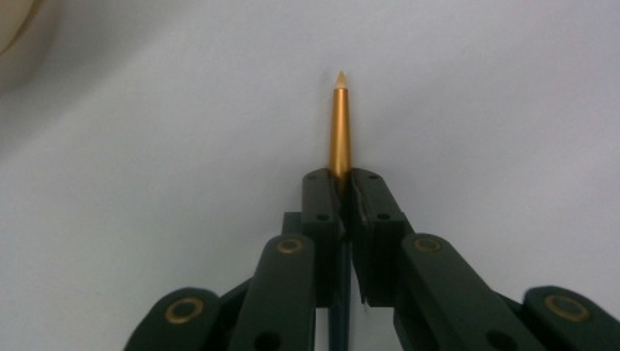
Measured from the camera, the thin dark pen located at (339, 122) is 4.1 inches away.
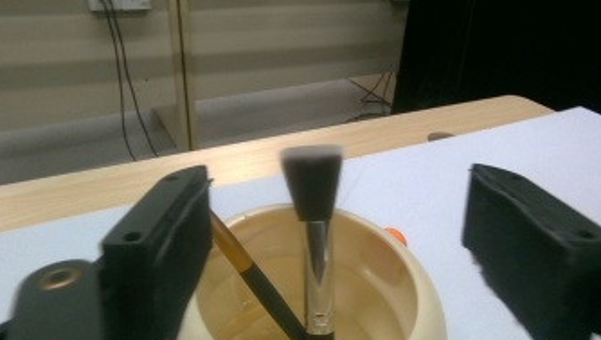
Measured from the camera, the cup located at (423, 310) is 5.1 inches away.
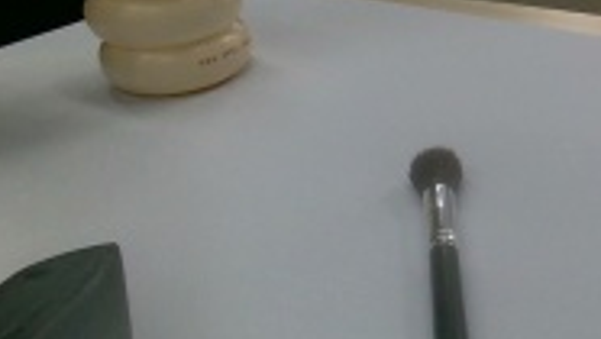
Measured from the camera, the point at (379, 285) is 10.8 inches away.
